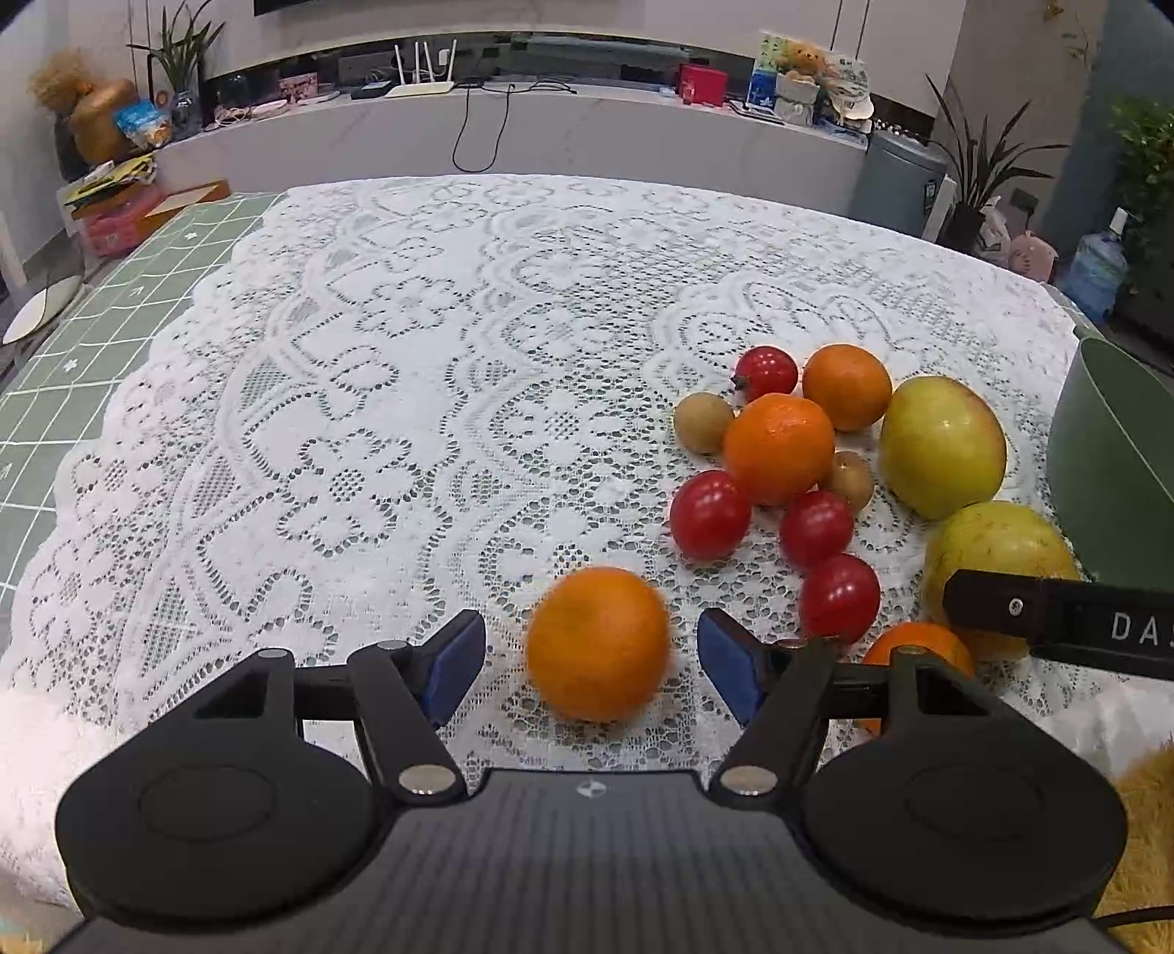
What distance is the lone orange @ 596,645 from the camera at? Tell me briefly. The lone orange @ 596,645 has a depth from the camera of 139 mm.
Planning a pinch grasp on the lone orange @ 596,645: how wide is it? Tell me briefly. The breadth of the lone orange @ 596,645 is about 41 mm.
